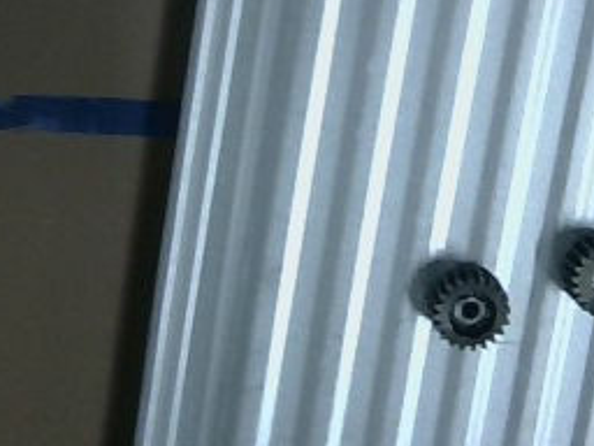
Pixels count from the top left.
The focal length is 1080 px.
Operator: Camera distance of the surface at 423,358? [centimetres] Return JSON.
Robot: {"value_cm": 30.9}
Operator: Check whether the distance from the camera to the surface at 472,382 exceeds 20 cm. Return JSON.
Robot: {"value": true}
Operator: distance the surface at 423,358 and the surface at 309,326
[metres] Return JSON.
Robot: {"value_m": 0.034}
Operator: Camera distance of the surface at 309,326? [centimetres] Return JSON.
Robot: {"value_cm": 30.6}
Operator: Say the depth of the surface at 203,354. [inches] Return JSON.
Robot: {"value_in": 12.0}
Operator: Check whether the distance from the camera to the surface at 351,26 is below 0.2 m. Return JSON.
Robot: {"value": false}
